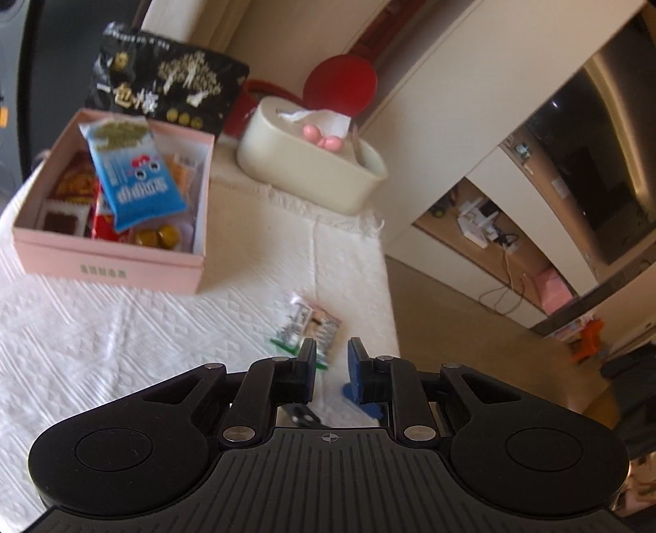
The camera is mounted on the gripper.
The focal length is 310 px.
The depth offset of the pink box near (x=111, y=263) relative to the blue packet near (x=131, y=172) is -3.8cm.
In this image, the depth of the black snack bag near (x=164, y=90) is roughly 32.7cm.
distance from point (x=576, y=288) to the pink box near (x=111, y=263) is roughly 247.2cm
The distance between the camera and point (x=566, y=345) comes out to 267.0cm.
